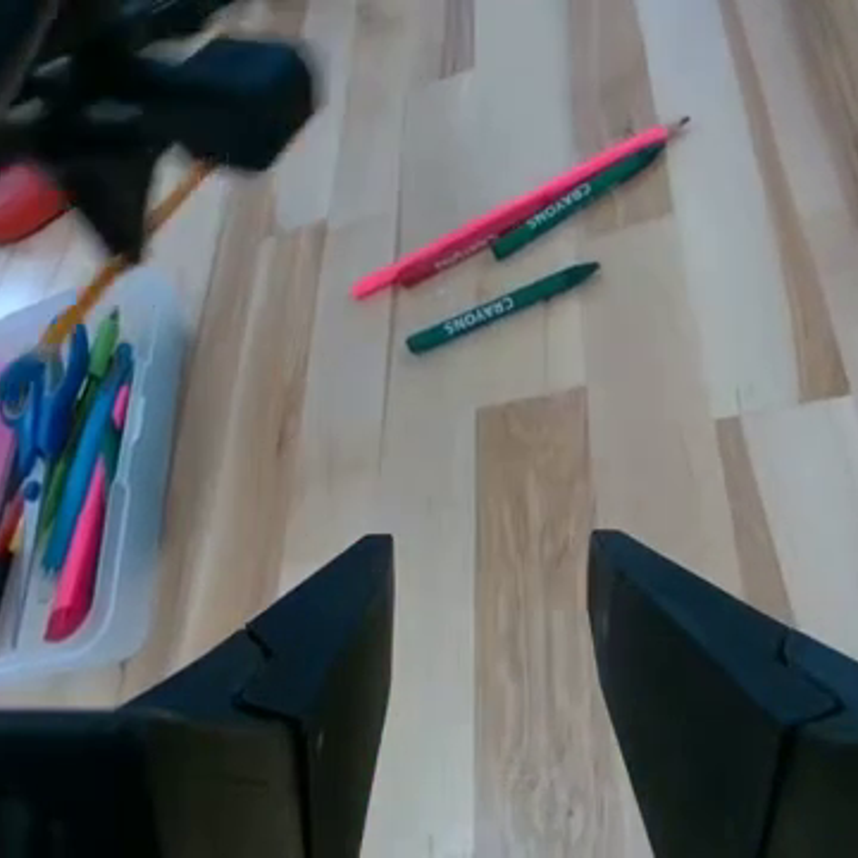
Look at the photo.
Q1. Estimate the left/right move needed to align the gripper with the box at (39, 504).
(1) left by 0.20 meters
(2) right by 0.20 meters
A1. 1

Q2. How far forward until the jaws are level with the box at (39, 504)?
(1) 0.24 meters
(2) 0.43 meters
A2. 1

